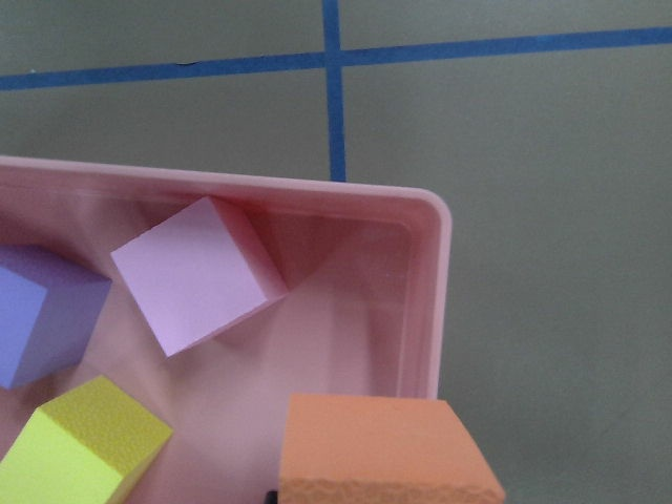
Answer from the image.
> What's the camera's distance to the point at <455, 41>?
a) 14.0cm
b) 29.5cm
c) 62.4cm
b) 29.5cm
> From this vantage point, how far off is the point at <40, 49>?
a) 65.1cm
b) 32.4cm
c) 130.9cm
b) 32.4cm
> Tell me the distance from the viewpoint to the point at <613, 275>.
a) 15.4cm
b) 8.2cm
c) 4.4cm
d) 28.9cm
d) 28.9cm
